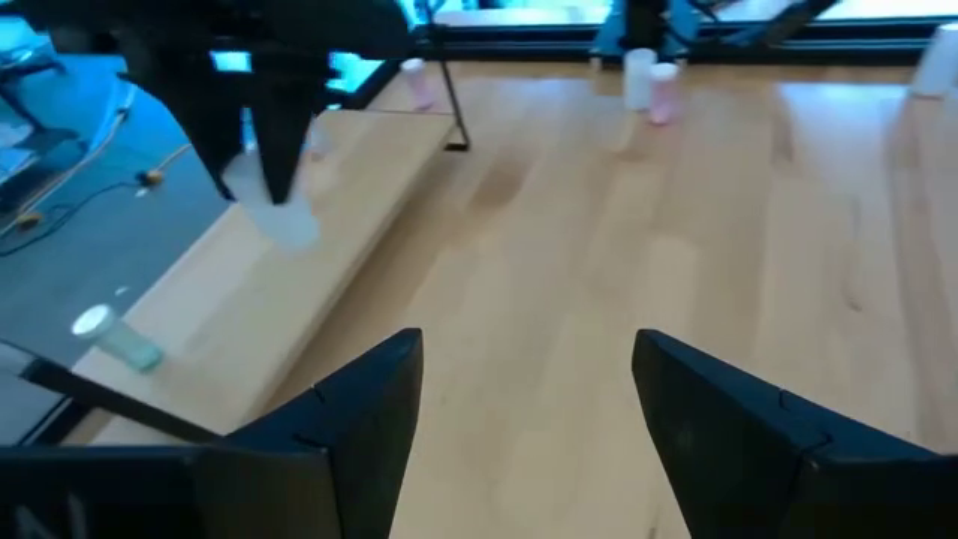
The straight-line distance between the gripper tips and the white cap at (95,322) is 38.6 centimetres.
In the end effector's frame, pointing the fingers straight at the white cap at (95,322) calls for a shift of 29.9 centimetres to the left and 10.0 centimetres down.
